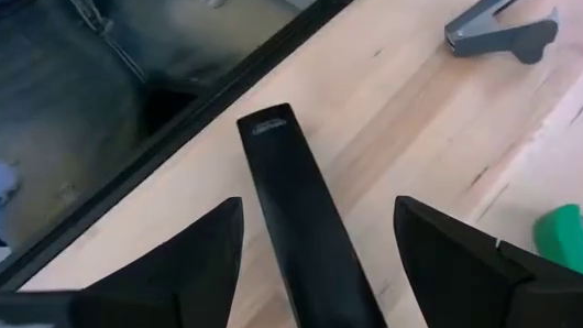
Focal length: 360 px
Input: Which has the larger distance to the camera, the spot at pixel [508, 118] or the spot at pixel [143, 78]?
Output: the spot at pixel [143, 78]
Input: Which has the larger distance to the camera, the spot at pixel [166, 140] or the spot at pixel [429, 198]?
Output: the spot at pixel [166, 140]
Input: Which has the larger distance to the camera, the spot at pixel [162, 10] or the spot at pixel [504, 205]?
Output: the spot at pixel [162, 10]
